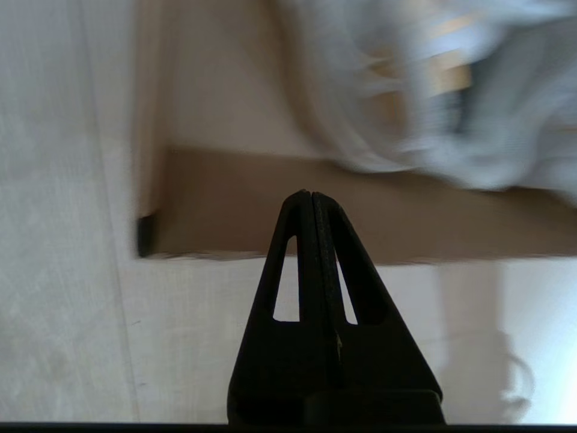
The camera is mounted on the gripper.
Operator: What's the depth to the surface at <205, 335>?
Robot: Approximately 0.383 metres.
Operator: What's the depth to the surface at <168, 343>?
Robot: Approximately 0.368 metres.
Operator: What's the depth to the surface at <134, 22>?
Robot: Approximately 0.239 metres.
